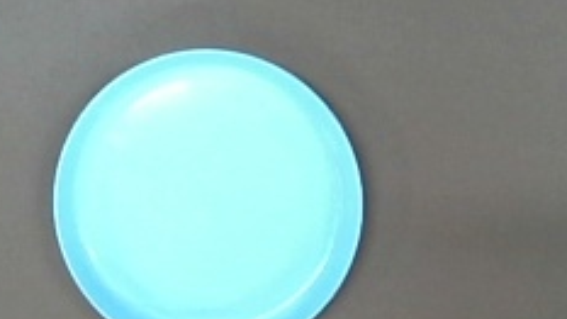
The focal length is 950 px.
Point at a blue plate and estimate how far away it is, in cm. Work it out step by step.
Position in the image: (208, 188)
Edge pixels: (54, 203), (361, 203)
Apparent size = 361 - 54 = 307 px
Actual size ≈ 18.6 cm
Depth = focal length · actual size / apparent size = 950 · 18.6 / 307 = 57.6 cm
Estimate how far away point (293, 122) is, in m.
0.569
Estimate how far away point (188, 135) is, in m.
0.572
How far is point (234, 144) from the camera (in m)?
0.574
